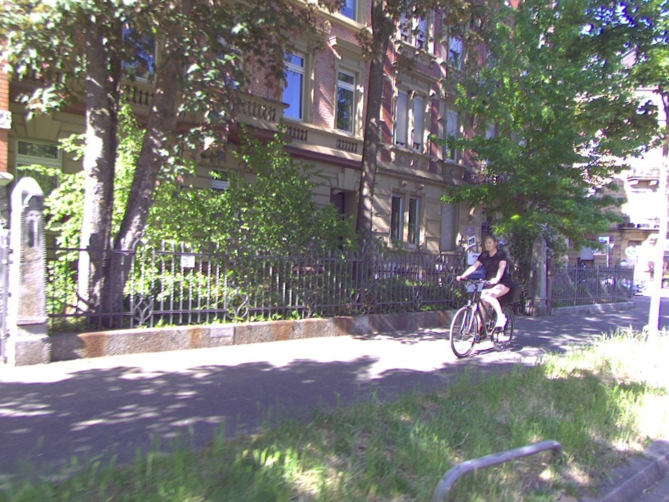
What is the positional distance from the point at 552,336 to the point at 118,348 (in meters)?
7.79

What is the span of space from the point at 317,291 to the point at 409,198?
12.6m

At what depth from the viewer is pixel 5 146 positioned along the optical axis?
32.5 ft

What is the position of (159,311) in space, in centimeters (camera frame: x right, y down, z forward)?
(-231, 77, 689)

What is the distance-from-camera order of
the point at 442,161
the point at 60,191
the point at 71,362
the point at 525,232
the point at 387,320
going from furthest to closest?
the point at 442,161
the point at 525,232
the point at 387,320
the point at 60,191
the point at 71,362

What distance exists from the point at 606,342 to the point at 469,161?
1526cm

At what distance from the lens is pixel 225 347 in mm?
7145

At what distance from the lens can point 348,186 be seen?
705 inches

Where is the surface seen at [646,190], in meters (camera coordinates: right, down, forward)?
(23.58, -4.35, 45.12)

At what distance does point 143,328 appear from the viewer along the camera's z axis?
255 inches

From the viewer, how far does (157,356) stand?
6.22 meters

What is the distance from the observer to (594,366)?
24.6 feet

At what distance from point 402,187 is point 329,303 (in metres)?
11.4

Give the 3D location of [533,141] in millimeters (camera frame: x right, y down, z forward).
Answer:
(6125, -3263, 18014)

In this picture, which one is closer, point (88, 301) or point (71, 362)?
point (71, 362)

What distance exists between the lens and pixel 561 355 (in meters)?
8.39

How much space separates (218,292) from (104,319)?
1.97 metres

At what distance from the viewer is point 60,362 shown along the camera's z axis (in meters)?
5.52

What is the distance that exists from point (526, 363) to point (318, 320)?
3136 millimetres

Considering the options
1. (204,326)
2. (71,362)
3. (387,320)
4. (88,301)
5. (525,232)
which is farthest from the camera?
(525,232)

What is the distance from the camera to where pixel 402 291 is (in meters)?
10.7

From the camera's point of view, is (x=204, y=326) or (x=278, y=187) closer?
(x=204, y=326)
